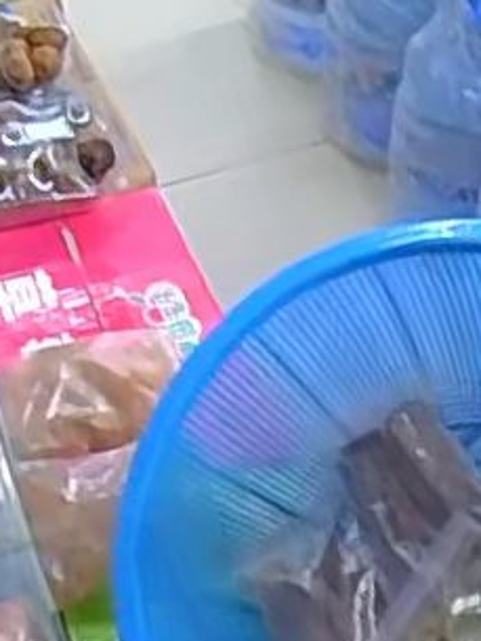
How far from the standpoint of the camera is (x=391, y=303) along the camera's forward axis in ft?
2.50

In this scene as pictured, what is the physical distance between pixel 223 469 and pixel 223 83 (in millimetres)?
1362

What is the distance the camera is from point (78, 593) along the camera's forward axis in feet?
2.69

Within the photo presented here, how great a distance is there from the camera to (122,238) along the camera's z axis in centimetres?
104.9

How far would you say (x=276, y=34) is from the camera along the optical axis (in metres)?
2.01

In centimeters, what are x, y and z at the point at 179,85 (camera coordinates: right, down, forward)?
(-10.1, -39.2, 205.3)

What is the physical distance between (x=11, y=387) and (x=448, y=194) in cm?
90.1

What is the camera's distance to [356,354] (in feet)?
2.54

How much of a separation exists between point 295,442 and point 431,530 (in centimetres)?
10.2

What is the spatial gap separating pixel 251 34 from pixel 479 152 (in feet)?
2.29

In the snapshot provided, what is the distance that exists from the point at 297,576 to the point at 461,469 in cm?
11.7

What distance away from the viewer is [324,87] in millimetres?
1940

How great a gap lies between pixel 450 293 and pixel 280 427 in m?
0.14

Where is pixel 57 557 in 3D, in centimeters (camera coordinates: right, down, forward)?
(-11.7, 15.1, 82.0)

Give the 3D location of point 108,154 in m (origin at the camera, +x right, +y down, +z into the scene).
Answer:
(-0.110, -0.138, 1.027)

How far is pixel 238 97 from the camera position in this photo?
202.2 centimetres

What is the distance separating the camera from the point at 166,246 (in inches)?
41.57

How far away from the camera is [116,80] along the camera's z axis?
80.83 inches
